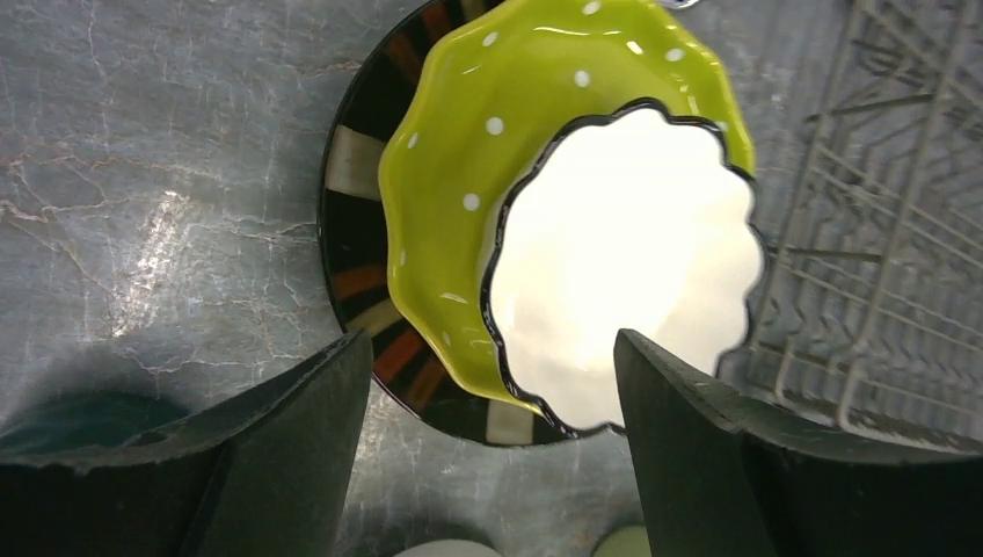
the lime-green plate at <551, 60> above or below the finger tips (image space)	above
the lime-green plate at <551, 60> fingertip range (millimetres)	139
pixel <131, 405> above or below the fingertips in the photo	below
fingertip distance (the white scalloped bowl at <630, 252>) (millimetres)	99
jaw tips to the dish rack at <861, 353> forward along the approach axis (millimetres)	123
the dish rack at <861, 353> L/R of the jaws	right
